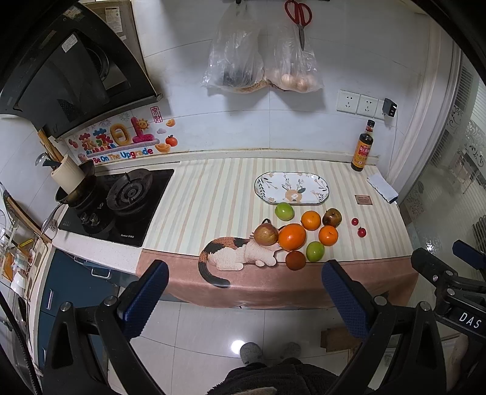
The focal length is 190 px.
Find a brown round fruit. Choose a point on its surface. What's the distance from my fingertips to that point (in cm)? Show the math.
Where the fingertips would meet: pixel (243, 254), depth ≈ 13.1 cm
Brown round fruit: pixel (294, 259), depth ≈ 47.5 cm
Forward = object depth − fingertip depth = 47.5 − 13.1 = 34.4 cm
Right of the fingertips ≈ 13.5 cm
Down from the fingertips ≈ 10.9 cm
Straight-line distance = √(forward² + right² + down²) = √(34.4² + 13.5² + 10.9²) = 38.5 cm
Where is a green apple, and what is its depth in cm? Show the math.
Location: (284, 210)
Edges: (277, 204), (291, 218)
Apparent size = √((291 − 277)² + (218 − 204)²) = 20 px
True size ≈ 6.5 cm
Depth = focal length × true size / apparent size = 190 × 6.5 / 20 = 61.8 cm
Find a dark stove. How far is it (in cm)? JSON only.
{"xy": [118, 214], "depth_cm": 66.8}
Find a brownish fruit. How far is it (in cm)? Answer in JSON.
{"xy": [333, 218], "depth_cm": 53.0}
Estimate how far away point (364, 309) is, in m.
0.06
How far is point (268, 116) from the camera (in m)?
0.66
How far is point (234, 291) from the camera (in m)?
0.49
